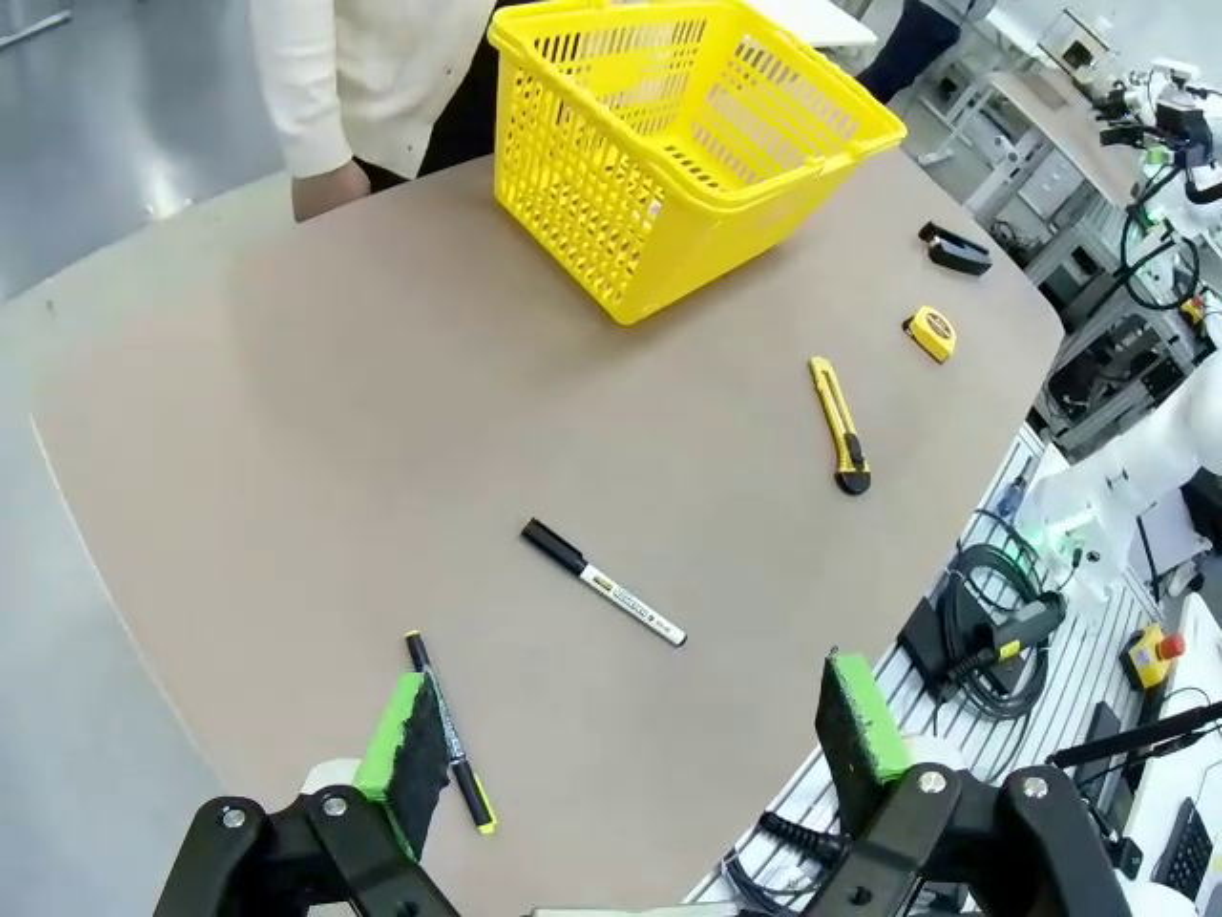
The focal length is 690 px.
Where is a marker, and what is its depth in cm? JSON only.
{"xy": [537, 533], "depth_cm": 47.0}
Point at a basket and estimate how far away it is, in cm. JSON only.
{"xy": [697, 94], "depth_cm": 70.7}
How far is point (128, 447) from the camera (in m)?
0.404
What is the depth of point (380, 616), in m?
0.418
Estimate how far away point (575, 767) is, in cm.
41.3
